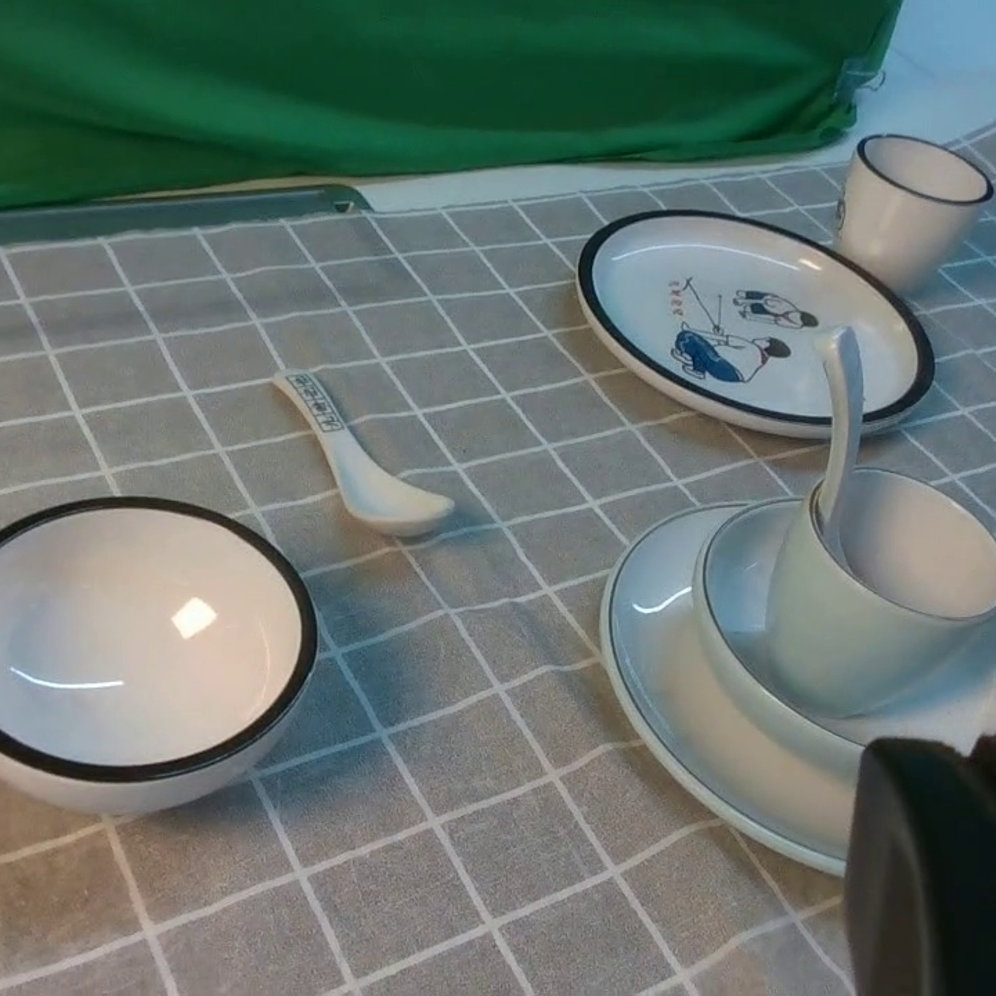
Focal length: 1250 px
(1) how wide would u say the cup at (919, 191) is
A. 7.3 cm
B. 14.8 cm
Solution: A
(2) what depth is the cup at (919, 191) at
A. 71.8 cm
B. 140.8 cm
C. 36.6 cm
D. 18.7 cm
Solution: A
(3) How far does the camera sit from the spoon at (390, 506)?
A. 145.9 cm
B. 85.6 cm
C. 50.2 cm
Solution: C
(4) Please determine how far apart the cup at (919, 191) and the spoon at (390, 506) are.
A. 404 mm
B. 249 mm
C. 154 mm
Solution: A
